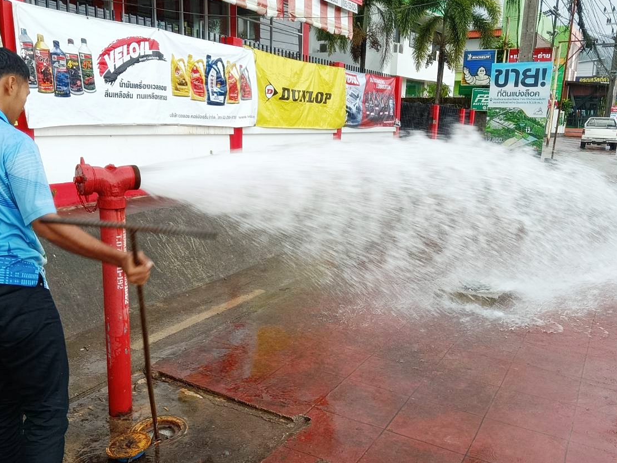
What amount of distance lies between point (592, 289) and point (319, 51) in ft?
71.4

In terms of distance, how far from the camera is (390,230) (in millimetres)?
9600

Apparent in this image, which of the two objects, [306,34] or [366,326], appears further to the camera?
[306,34]

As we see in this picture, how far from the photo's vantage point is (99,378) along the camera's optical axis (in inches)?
157

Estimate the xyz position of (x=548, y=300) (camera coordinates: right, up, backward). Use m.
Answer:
(2.55, -0.74, -5.97)

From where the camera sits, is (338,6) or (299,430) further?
(338,6)

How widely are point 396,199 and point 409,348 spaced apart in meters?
5.94

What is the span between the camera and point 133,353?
4352 mm

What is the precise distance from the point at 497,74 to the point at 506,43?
16.7 meters

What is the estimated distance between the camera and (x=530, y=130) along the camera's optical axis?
14862 mm

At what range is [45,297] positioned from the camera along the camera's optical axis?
2160 millimetres

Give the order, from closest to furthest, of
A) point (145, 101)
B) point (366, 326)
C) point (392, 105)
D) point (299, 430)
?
point (299, 430)
point (366, 326)
point (145, 101)
point (392, 105)

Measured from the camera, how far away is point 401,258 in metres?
8.09

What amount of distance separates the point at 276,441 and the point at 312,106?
9306mm

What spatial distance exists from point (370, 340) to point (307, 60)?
9033mm

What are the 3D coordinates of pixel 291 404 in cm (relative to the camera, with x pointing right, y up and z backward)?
(-11, -113, -362)

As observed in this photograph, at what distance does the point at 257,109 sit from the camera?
10.1m

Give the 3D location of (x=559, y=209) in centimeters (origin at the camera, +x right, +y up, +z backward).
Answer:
(447, 38, -1009)

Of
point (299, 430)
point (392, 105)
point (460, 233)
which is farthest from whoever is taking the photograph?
point (392, 105)

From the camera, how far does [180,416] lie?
3448 mm

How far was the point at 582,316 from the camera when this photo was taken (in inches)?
216

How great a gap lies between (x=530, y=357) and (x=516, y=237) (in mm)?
4958
